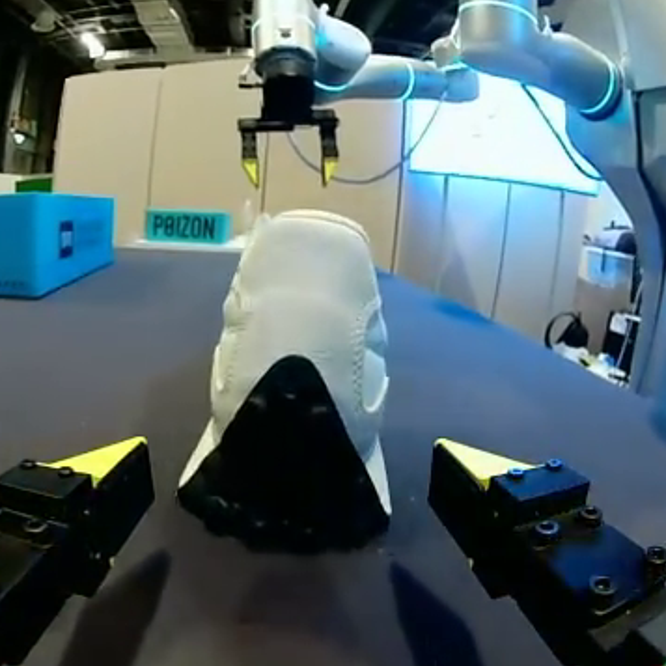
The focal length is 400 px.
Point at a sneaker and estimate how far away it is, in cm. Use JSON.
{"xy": [297, 325], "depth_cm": 12.3}
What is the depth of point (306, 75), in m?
0.451
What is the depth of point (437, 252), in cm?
230.4
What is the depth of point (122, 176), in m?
2.370
